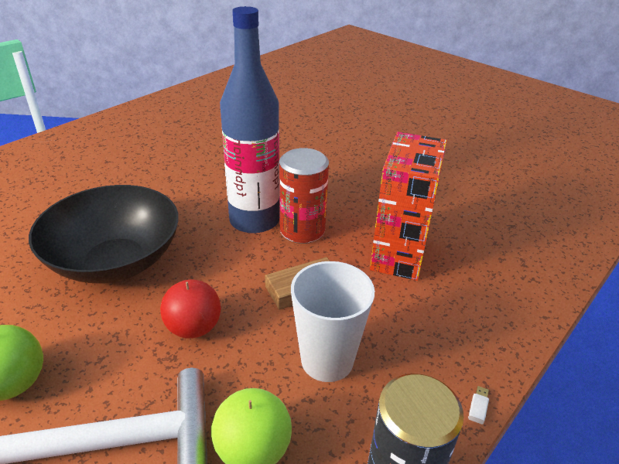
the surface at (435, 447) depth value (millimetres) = 399
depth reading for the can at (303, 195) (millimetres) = 710
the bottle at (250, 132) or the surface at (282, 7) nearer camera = bottle at (250, 132)
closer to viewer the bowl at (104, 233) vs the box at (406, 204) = box
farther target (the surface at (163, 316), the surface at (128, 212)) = surface at (128, 212)
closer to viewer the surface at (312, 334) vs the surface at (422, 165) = surface at (312, 334)
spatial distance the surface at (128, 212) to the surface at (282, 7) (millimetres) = 2135
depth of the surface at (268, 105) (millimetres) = 675
